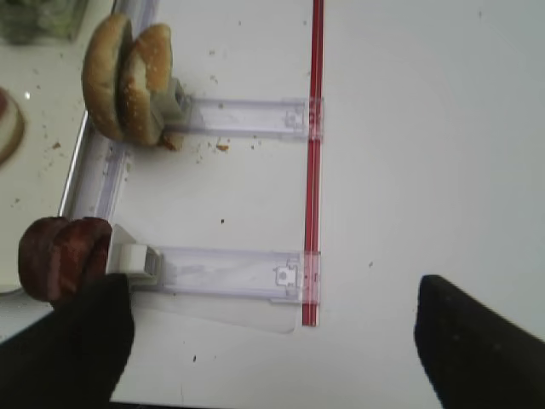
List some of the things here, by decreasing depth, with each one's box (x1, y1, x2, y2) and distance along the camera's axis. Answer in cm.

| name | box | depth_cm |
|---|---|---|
| clear plastic container | [0, 0, 88, 45] | 37.6 |
| white tray | [0, 2, 112, 294] | 37.5 |
| clear plastic rail | [165, 95, 322, 141] | 35.7 |
| clear plastic rail | [134, 247, 319, 303] | 30.6 |

